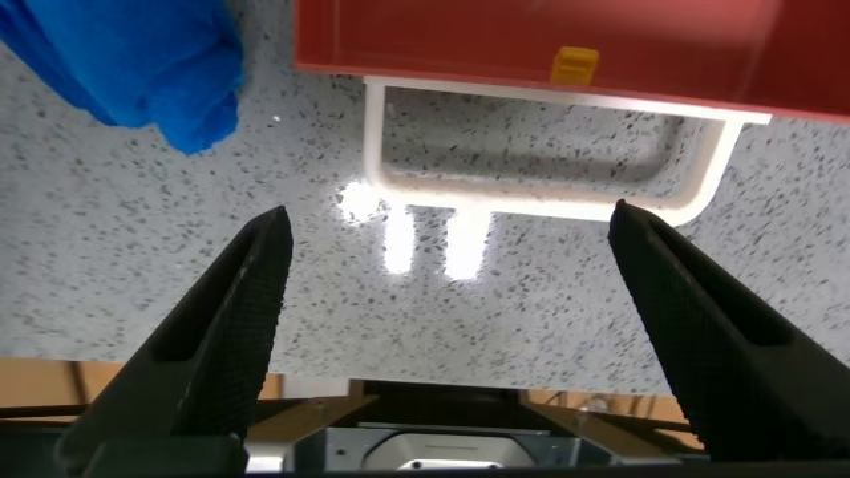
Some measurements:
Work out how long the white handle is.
14.8 cm.

